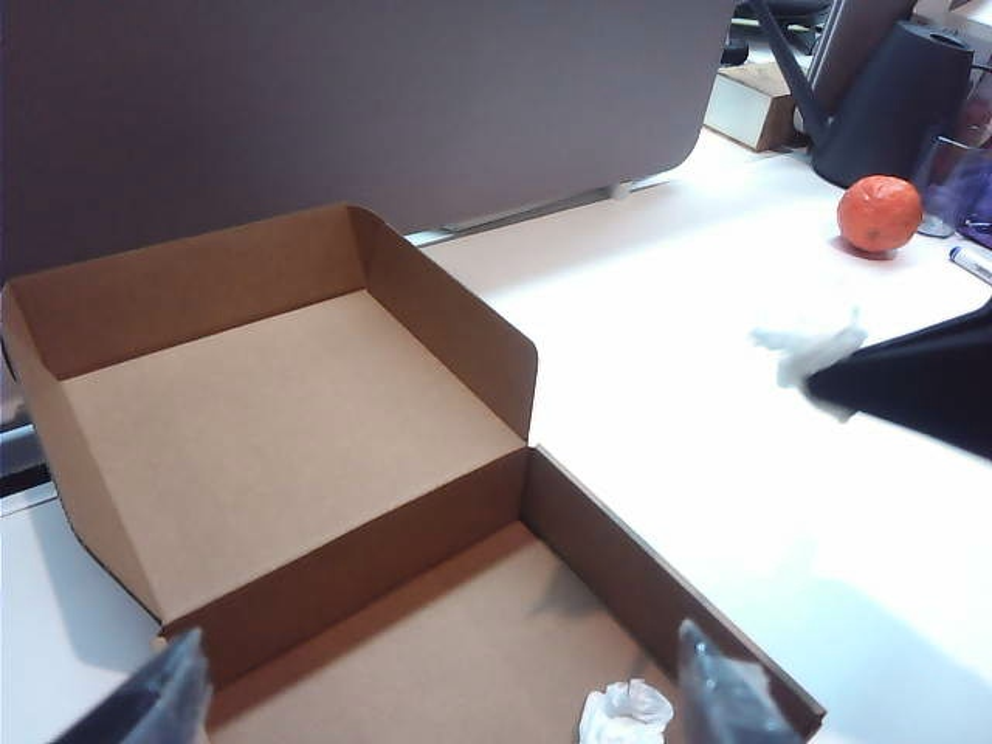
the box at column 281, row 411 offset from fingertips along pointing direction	26.2 cm
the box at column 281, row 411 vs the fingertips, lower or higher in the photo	higher
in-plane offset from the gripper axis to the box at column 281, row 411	11.8 cm to the left / 12.6 cm down
